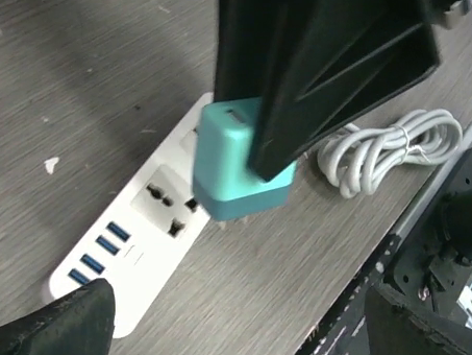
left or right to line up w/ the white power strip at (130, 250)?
Left
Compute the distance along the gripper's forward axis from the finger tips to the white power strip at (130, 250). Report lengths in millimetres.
66 millimeters
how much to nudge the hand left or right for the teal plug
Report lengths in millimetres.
3 millimeters to the left
